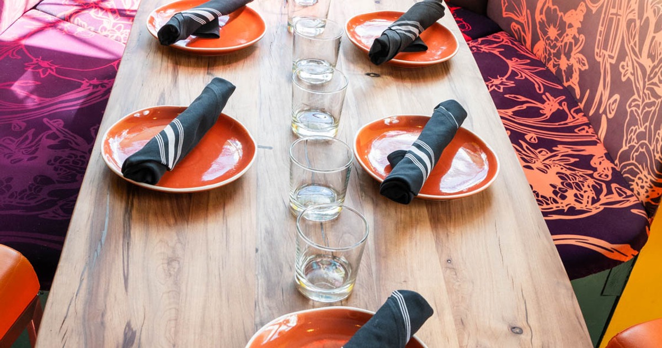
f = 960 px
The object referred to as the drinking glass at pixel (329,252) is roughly 0.11 metres long.
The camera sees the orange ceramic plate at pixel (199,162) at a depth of 1.25 metres.
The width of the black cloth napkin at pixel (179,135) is 0.04 metres.
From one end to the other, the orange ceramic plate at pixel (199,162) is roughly 0.20 metres.
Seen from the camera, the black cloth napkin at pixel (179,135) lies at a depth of 1.21 metres.
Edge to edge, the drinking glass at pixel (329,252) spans 0.07 metres.
